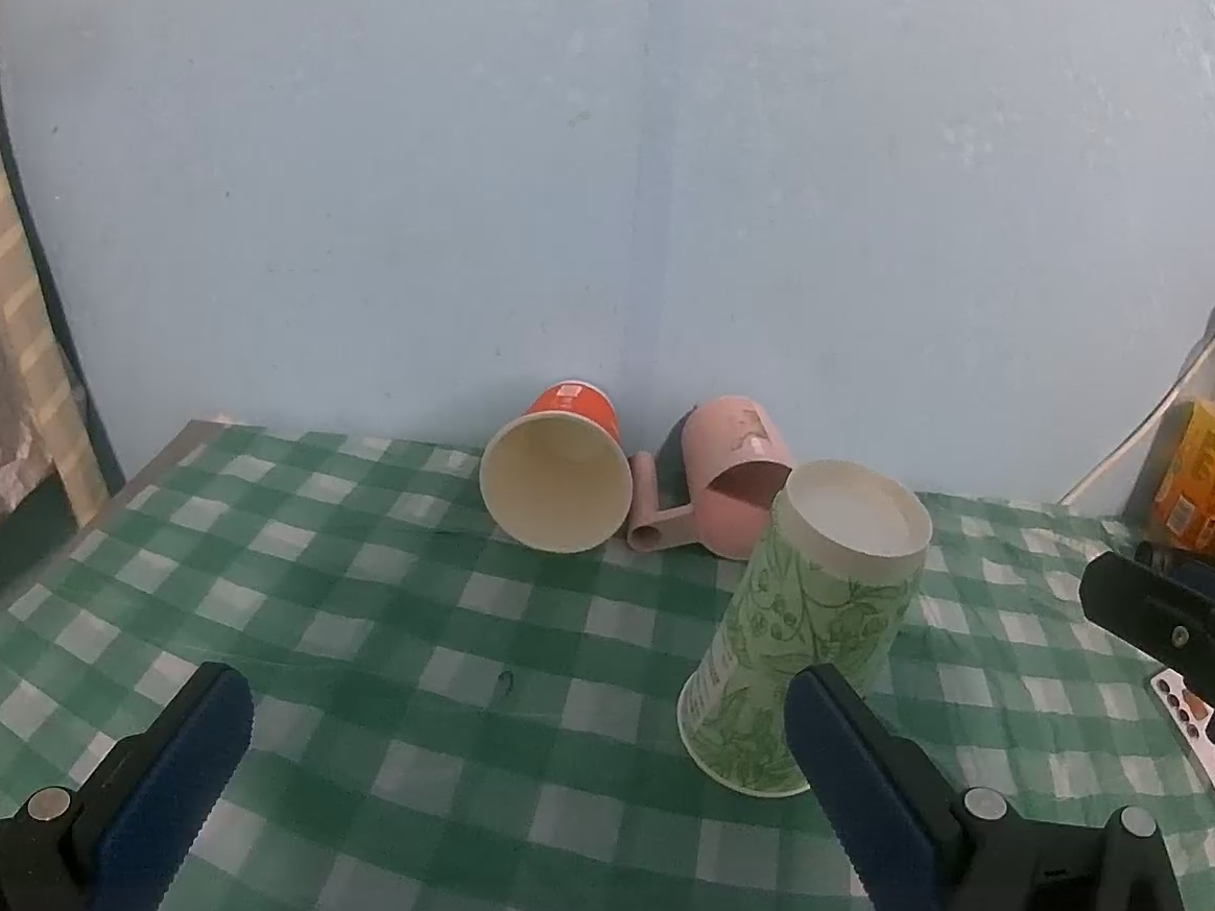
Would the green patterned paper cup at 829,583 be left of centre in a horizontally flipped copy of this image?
yes
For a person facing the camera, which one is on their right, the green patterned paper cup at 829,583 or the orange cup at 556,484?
the orange cup
